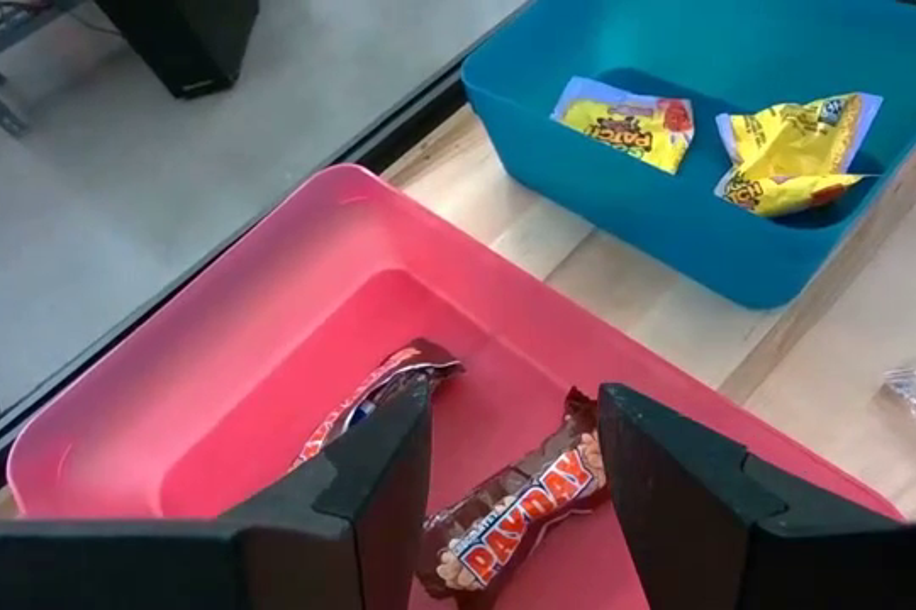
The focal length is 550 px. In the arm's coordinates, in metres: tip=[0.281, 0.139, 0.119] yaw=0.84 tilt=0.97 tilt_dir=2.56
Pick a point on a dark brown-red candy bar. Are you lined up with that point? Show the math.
Dark brown-red candy bar: at (482, 536)
Going straight down, the gripper lands at: (558, 527)
Error right in the image ≈ -0.024 m
Error up in the image ≈ -0.006 m
Image right, in the arm's axes = (cos(yaw), sin(yaw)) = (cos(0.84), sin(0.84)) = (0.667, 0.745)
Image up, in the arm's axes = (-sin(yaw), cos(yaw)) = (-0.745, 0.667)
Move = error right × image right + error up × image up = -0.024 × (0.667, 0.745) + (-0.006) × (-0.745, 0.667) = (-0.012, -0.022) m
New position = tip + move = (0.281, 0.139) + (-0.012, -0.022) = (0.269, 0.117) m
Length of the move = √((-0.012)² + (-0.022)²) = 0.025 m
Lined up (within 0.02 m)? 0.025 ≥ 0.02, so no
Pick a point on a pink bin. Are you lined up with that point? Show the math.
Pink bin: at (177, 429)
Going straight down, the gripper lands at: (558, 527)
Error right in the image ≈ -0.182 m
Error up in the image ≈ 0.056 m
Image right, in the arm's axes = (cos(yaw), sin(yaw)) = (cos(0.84), sin(0.84)) = (0.667, 0.745)
Image up, in the arm's axes = (-sin(yaw), cos(yaw)) = (-0.745, 0.667)
Move = error right × image right + error up × image up = -0.182 × (0.667, 0.745) + 0.056 × (-0.745, 0.667) = (-0.163, -0.098) m
New position = tip + move = (0.281, 0.139) + (-0.163, -0.098) = (0.118, 0.041) m
Length of the move = √((-0.163)² + (-0.098)²) = 0.190 m
Lined up (within 0.02 m)? 0.190 ≥ 0.02, so no
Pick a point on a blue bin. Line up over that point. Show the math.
Blue bin: at (742, 56)
Going straight down, the gripper lands at: (558, 527)
Error right in the image ≈ 0.115 m
Error up in the image ≈ 0.219 m
Image right, in the arm's axes = (cos(yaw), sin(yaw)) = (cos(0.84), sin(0.84)) = (0.667, 0.745)
Image up, in the arm's axes = (-sin(yaw), cos(yaw)) = (-0.745, 0.667)
Move = error right × image right + error up × image up = 0.115 × (0.667, 0.745) + 0.219 × (-0.745, 0.667) = (-0.086, 0.232) m
New position = tip + move = (0.281, 0.139) + (-0.086, 0.232) = (0.195, 0.371) m
Length of the move = √((-0.086)² + 0.232²) = 0.247 m
Lined up to begin with (within 0.02 m)? 0.247 ≥ 0.02, so no
